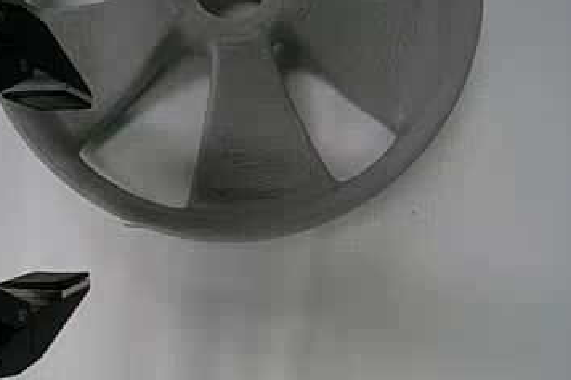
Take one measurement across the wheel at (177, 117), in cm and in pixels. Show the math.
Actual span ≈ 24.0 cm
Edges: (10, 117), (446, 117)
Span in the image = 446 − 10 = 436 px
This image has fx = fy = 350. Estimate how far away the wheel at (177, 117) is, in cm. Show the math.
Distance = focal length × actual span ÷ span in the image = 350 × 24.0 ÷ 436 = 19.3 cm
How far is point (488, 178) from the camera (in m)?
0.238
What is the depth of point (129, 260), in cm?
23.4
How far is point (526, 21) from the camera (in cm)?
24.5
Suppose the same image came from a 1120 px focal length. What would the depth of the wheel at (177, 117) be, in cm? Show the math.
Distance = focal length × actual span ÷ span in the image = 1120 × 24.0 ÷ 436 = 61.7 cm
